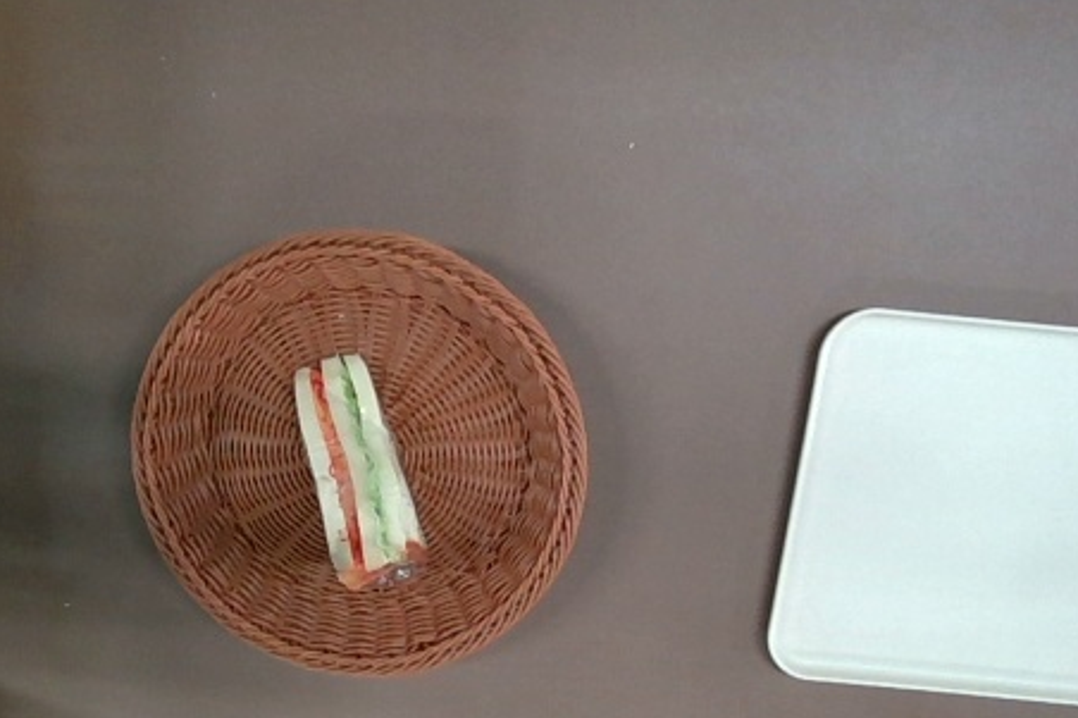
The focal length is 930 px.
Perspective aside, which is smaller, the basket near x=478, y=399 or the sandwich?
The sandwich.
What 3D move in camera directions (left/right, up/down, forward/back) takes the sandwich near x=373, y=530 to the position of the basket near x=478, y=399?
6 centimeters right, then 8 centimeters up, then 8 centimeters forward.
